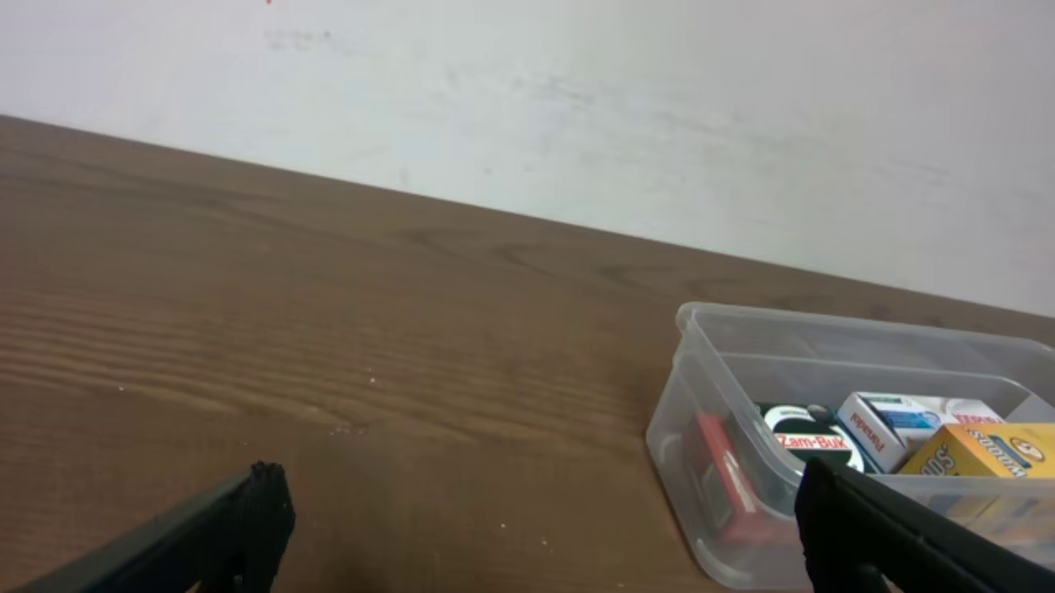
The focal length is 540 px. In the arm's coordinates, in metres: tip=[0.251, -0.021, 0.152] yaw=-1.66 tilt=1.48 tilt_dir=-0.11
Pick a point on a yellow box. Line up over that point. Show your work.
Yellow box: pixel (973, 450)
Spot straight below the gripper: below the image
Gap right in the image ≈ 0.260 m
Gap up in the image ≈ 0.133 m
Image right, in the arm's axes = (cos(yaw), sin(yaw)) = (cos(-1.66), sin(-1.66)) = (-0.089, -0.996)
Image up, in the arm's axes = (-sin(yaw), cos(yaw)) = (0.996, -0.089)
Move = gap right × image right + gap up × image up = 0.260 × (-0.089, -0.996) + 0.133 × (0.996, -0.089) = (0.109, -0.271) m
New position = tip + move = (0.251, -0.021) + (0.109, -0.271) = (0.360, -0.292) m
Distance to move = √(0.109² + (-0.271)²) = 0.292 m
Already lined up (within 0.02 m)? 0.292 ≥ 0.02, so no
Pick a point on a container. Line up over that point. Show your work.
Container: pixel (760, 354)
Spot straight below the gripper: below the image
Gap right in the image ≈ 0.178 m
Gap up in the image ≈ 0.212 m
Image right, in the arm's axes = (cos(yaw), sin(yaw)) = (cos(-1.66), sin(-1.66)) = (-0.089, -0.996)
Image up, in the arm's axes = (-sin(yaw), cos(yaw)) = (0.996, -0.089)
Move = gap right × image right + gap up × image up = 0.178 × (-0.089, -0.996) + 0.212 × (0.996, -0.089) = (0.195, -0.196) m
New position = tip + move = (0.251, -0.021) + (0.195, -0.196) = (0.446, -0.217) m
Distance to move = √(0.195² + (-0.196)²) = 0.276 m
Already lined up (within 0.02 m)? 0.276 ≥ 0.02, so no
